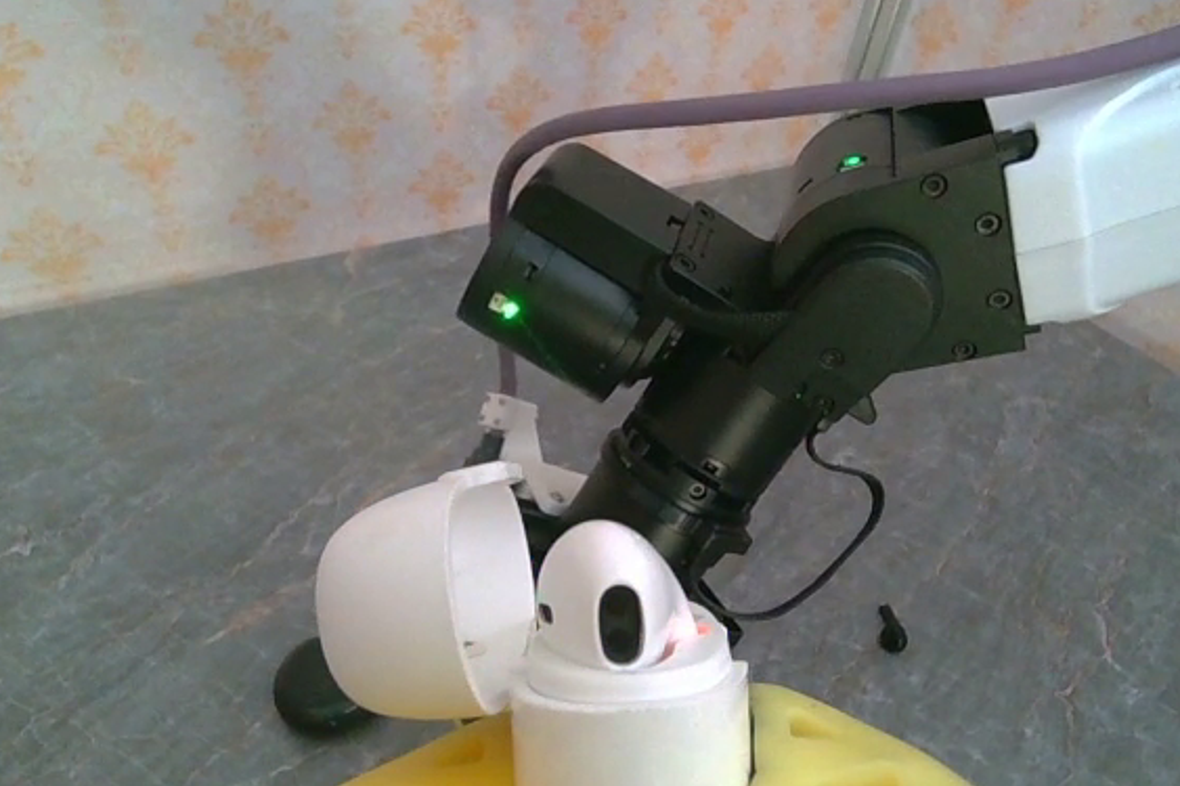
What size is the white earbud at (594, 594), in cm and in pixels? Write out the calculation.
Physical size: about 1.3 cm
Edges: (537, 594), (684, 594)
Apparent size = 684 - 537 = 147 px
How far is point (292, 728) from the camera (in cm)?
36.3
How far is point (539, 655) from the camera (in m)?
0.07
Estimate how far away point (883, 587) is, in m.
0.47
